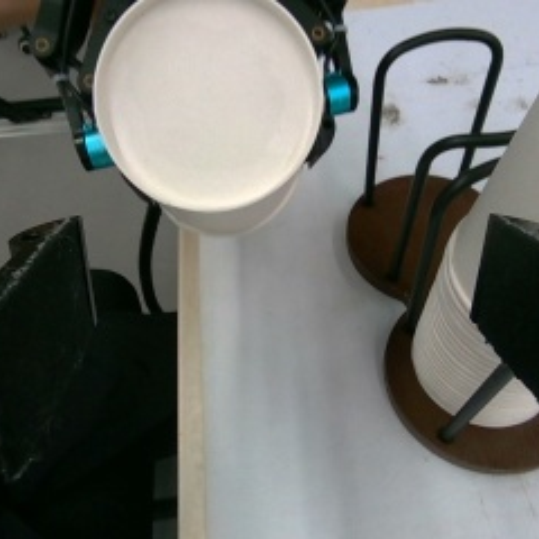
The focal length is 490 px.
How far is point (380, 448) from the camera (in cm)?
26.5
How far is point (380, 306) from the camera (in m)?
0.315
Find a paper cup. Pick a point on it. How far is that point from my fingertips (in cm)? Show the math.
Where the fingertips would meet: at (283, 297), depth: about 11.2 cm
Paper cup: at (209, 93), depth: about 11.5 cm
Forward = object depth - fingertip depth = 11.5 - 11.2 = 0.3 cm
Right of the fingertips: about -1.7 cm
Down from the fingertips: about -4.8 cm
Distance = sqrt(forward^2 + right^2 + down^2) = sqrt(0.3^2 + (-1.7)^2 + (-4.8)^2) = 5.1 cm
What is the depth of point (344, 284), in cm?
32.8
